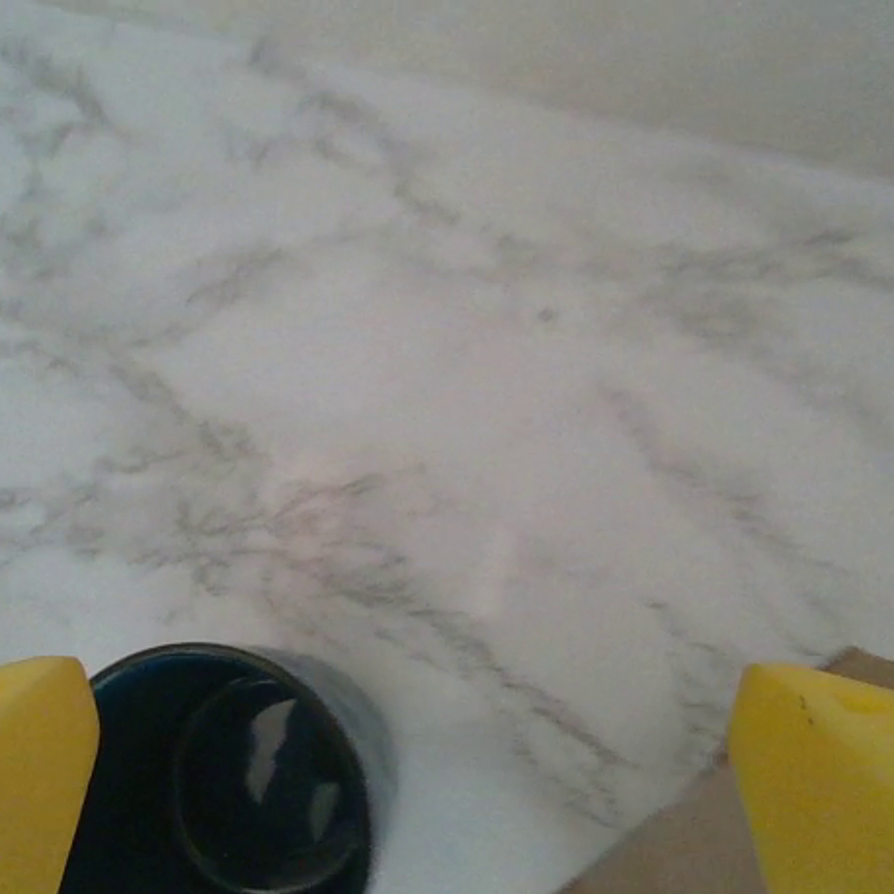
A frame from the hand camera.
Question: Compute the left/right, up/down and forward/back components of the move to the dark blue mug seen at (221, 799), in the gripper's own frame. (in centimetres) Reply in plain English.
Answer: The TCP reaches the dark blue mug seen at (221, 799) after a tool-frame translation of 6.5 cm left, 15.2 cm down and 9.8 cm forward.

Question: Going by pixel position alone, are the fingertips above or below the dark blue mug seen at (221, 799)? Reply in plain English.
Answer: In the shot, the fingertips are above the dark blue mug seen at (221, 799).

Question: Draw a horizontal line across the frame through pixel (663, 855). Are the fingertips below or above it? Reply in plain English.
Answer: In the frame, the fingertips are above pixel (663, 855).

